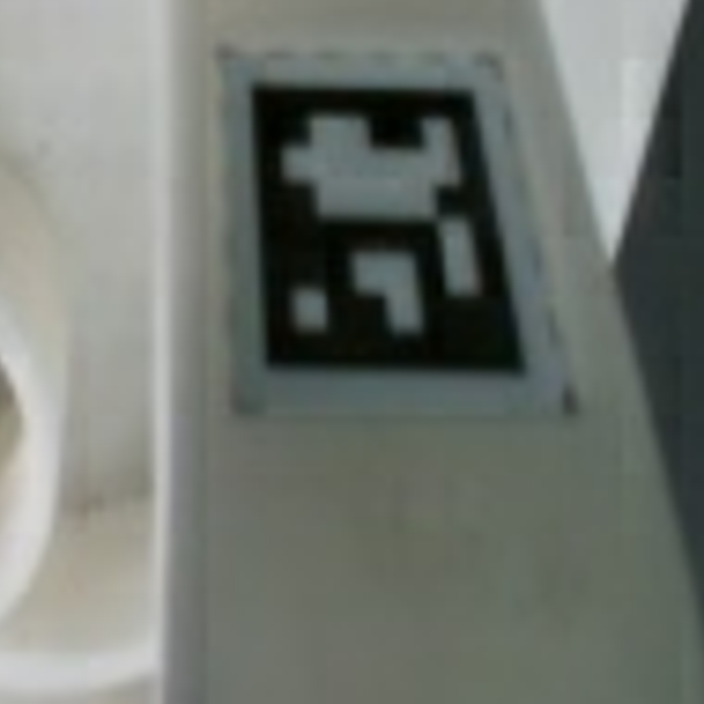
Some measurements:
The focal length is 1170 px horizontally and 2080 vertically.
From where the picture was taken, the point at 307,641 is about 77 millimeters away.
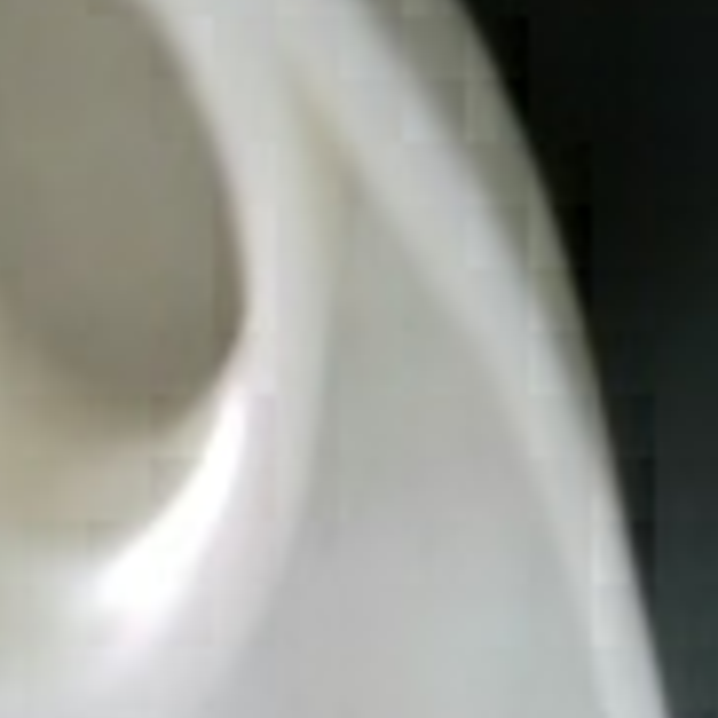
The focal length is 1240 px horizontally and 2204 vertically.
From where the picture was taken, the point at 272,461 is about 95 millimeters away.
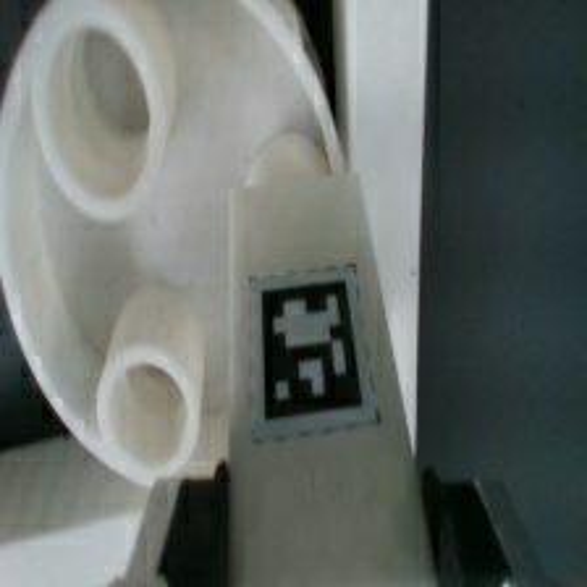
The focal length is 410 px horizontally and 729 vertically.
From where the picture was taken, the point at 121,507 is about 159 millimeters away.
